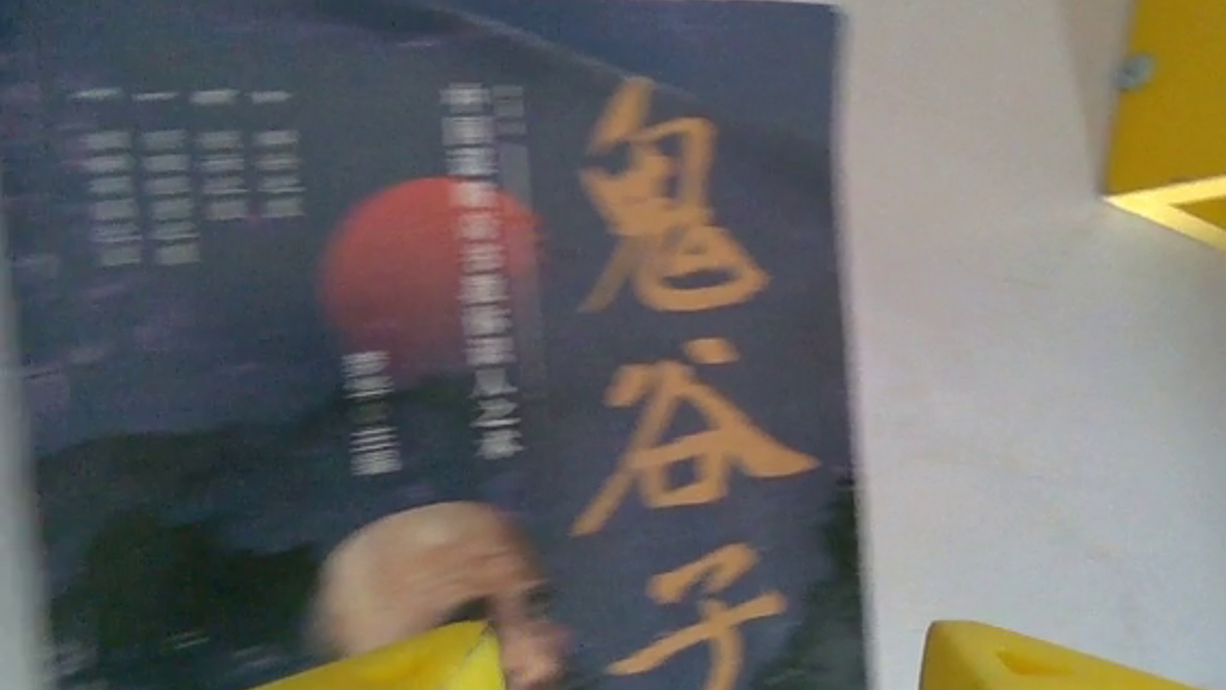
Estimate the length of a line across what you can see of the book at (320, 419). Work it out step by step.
True size ~ 14.5 cm
Endpoints: (27, 419), (850, 419)
Size in the image = 850 - 27 = 823 px
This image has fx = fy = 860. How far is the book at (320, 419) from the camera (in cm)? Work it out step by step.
Depth = focal length * true size / size in the image = 860 * 14.5 / 823 = 15.2 cm
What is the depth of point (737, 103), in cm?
17.0
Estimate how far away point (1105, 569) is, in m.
0.242
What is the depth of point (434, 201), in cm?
15.1
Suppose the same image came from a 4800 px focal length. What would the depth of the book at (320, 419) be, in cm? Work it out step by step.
Depth = focal length * true size / size in the image = 4800 * 14.5 / 823 = 84.6 cm
